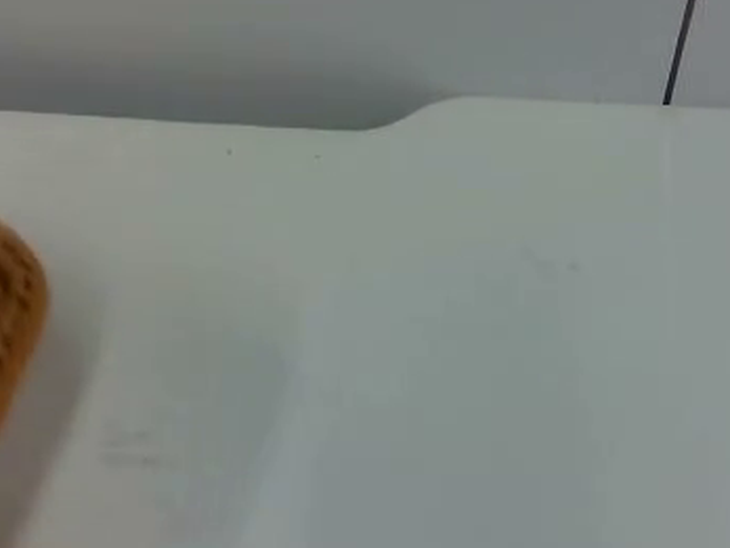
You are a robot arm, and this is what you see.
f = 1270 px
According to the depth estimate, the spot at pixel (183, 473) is 53 cm from the camera.
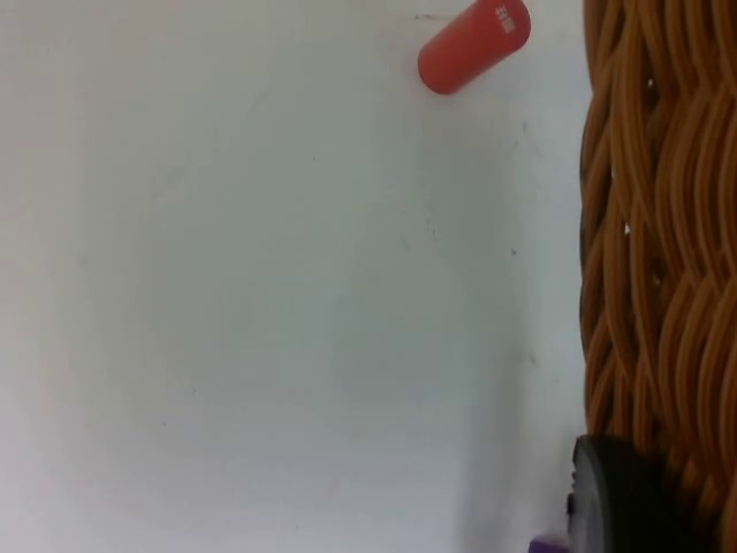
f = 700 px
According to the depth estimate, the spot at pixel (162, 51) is 33 cm from the camera.
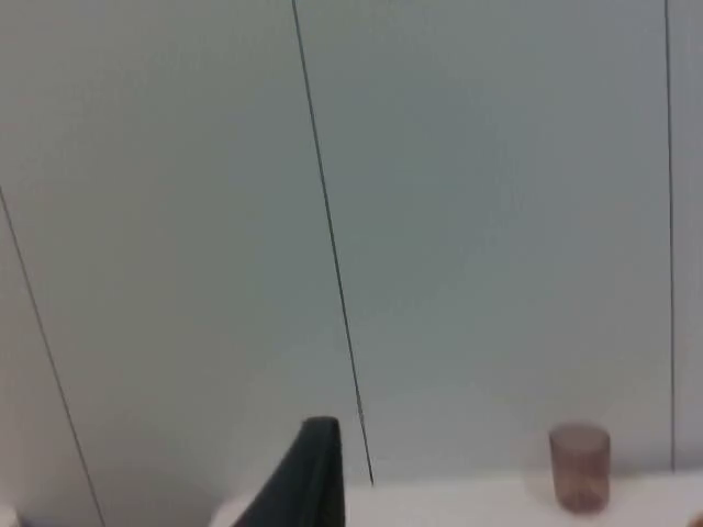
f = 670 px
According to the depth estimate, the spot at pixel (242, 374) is 90 cm from the camera.
